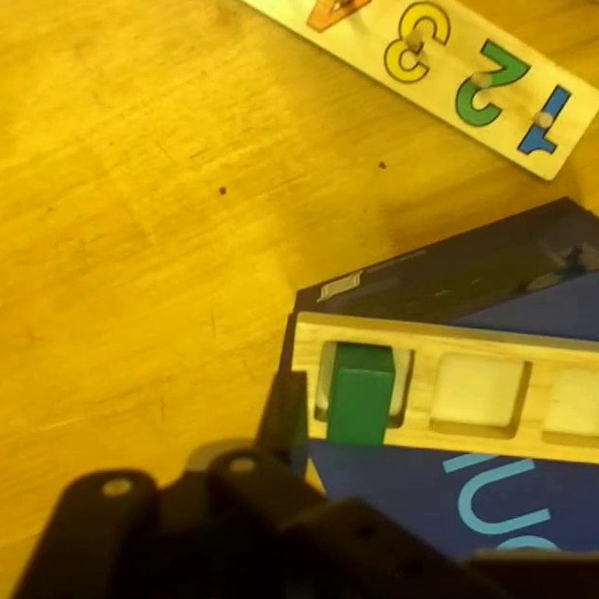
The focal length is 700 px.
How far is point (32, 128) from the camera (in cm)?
38.6
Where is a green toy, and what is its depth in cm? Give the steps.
Location: (361, 401)
Edges: (356, 444), (366, 344)
Apparent size = sqrt((366 - 356)^2 + (444 - 344)^2) = 100 px
Actual size: about 4.2 cm
Depth = focal length * actual size / apparent size = 700 * 4.2 / 100 = 29.4 cm
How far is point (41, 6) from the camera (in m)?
0.364
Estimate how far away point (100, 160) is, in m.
0.393
